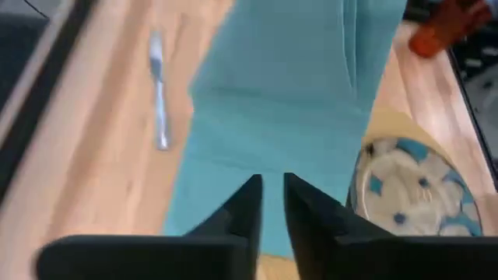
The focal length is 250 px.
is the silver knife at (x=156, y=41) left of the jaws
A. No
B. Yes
B
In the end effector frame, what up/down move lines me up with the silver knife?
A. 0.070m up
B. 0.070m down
A
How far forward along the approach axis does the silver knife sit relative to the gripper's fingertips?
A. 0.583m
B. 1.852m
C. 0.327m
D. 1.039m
C
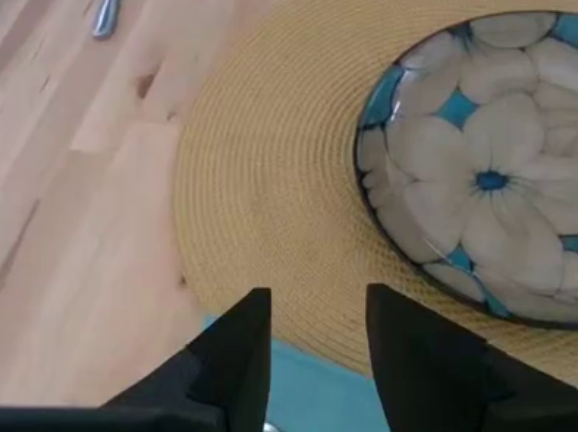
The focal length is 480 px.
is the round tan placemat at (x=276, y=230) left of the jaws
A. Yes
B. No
A
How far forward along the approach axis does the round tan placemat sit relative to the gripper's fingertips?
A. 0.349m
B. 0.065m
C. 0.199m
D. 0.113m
C
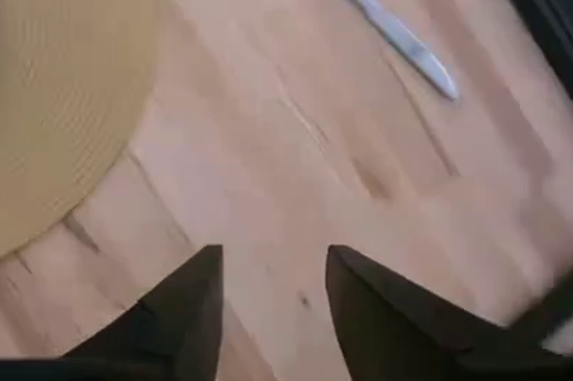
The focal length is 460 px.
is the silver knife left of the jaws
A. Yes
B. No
B
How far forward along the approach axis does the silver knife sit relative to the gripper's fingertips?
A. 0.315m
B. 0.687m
A
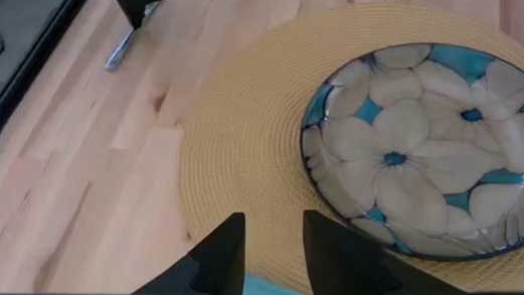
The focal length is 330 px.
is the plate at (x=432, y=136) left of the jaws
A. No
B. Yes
A
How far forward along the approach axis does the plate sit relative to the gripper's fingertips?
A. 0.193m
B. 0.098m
A
